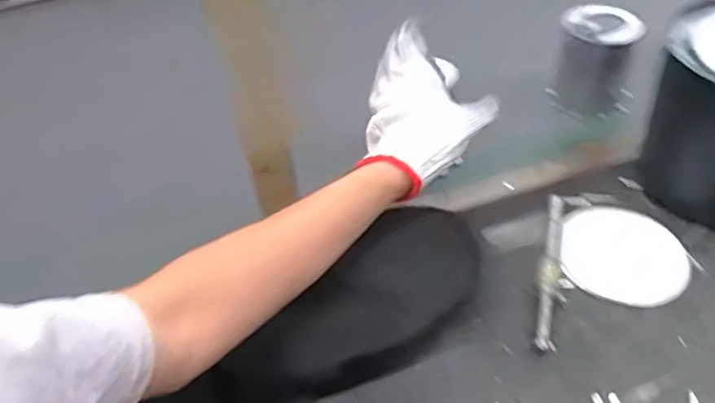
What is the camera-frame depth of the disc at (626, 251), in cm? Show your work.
Opposite edges: (560, 259), (689, 259)
Real span parallel to the image plane ≈ 13.1 cm
Span in the image = 689 - 560 = 129 px
Focal length ≈ 610 px
Depth = focal length × real span / span in the image = 610 × 13.1 / 129 = 61.9 cm
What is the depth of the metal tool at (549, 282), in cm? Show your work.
Opposite edges: (556, 194), (545, 352)
Real span parallel to the image plane ≈ 15.8 cm
Span in the image = √((556 - 545)² + (352 - 194)²) = 158 px
Depth = focal length × real span / span in the image = 610 × 15.8 / 158 = 61.0 cm
